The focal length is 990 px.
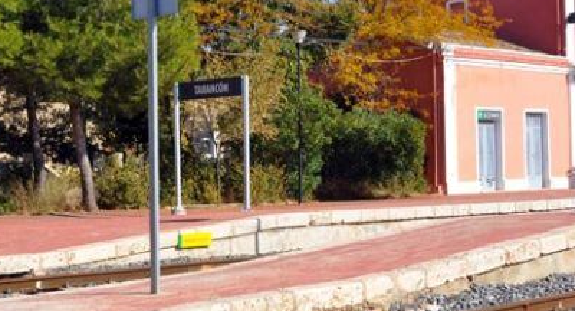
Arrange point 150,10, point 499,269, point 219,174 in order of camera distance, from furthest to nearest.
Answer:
point 219,174
point 499,269
point 150,10

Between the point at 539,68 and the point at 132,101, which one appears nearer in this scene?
the point at 132,101

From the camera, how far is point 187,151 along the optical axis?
1025 inches

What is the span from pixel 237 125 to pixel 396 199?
17.0 ft

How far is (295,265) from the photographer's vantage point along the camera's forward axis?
1263cm

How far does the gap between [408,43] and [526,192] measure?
235 inches

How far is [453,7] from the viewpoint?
37.5 meters

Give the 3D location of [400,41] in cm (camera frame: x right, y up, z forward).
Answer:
(356, 361, 3121)

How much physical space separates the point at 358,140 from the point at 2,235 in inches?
505

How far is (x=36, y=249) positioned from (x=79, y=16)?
7.91 m

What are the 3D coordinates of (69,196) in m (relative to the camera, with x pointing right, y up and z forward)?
(-5.24, -0.98, 24.21)

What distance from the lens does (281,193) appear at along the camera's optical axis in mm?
26378

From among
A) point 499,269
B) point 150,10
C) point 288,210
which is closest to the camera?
point 150,10

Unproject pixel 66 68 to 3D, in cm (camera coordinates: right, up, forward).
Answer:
(-470, 186, 2137)

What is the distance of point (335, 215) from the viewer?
62.7ft

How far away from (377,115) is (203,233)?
56.5ft

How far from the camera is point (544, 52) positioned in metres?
35.0

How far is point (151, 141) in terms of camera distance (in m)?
10.1

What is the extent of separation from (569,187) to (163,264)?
22.0 m

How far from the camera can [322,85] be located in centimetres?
3064

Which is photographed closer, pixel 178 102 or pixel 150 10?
pixel 150 10

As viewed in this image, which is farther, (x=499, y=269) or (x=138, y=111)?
(x=138, y=111)

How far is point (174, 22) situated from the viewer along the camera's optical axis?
22510mm
